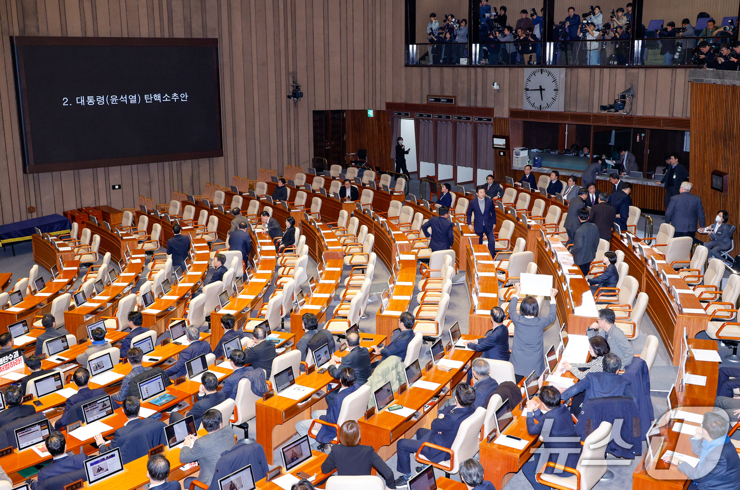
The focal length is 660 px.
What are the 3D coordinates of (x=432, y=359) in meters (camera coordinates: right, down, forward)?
(0.71, 1.32, 7.61)

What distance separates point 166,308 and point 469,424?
652 cm

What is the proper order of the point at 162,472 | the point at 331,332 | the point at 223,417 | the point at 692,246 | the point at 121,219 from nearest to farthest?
the point at 162,472 < the point at 223,417 < the point at 331,332 < the point at 692,246 < the point at 121,219

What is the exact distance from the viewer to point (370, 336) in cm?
855

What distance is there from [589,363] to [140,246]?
450 inches

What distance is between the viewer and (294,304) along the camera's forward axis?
10719 mm

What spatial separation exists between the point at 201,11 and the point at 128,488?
17.2 m

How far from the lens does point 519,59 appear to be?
18.4 meters

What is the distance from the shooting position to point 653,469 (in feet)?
16.4

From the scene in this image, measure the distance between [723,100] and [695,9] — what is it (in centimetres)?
668

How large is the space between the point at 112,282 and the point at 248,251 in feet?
8.49

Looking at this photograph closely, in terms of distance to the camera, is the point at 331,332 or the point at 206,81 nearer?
the point at 331,332

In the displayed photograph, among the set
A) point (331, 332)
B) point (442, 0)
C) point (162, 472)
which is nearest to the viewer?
point (162, 472)

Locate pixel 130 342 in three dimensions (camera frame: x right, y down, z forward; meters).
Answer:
(-3.16, 1.29, 8.71)

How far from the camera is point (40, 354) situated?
9133 millimetres

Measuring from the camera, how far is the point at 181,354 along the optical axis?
8094 mm

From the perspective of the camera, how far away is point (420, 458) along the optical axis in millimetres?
5977

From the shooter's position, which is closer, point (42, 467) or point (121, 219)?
point (42, 467)

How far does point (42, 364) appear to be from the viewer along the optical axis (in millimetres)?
8742

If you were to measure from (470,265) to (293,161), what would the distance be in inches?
480

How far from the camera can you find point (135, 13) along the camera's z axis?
18.6 metres

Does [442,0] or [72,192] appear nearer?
[72,192]

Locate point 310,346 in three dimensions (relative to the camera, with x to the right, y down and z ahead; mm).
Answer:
(-714, 1208, 7875)
